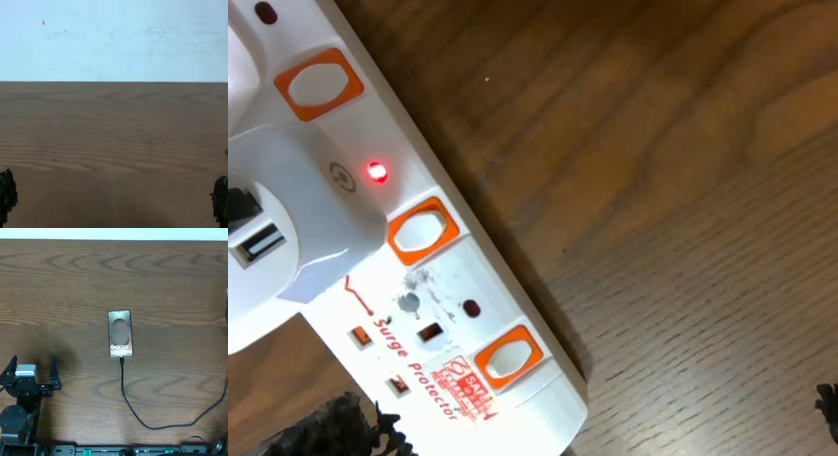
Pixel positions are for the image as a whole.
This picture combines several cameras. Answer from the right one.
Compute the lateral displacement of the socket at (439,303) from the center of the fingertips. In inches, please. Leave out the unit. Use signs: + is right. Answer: -1.9
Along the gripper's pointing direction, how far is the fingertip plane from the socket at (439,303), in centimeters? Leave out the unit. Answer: 6.1
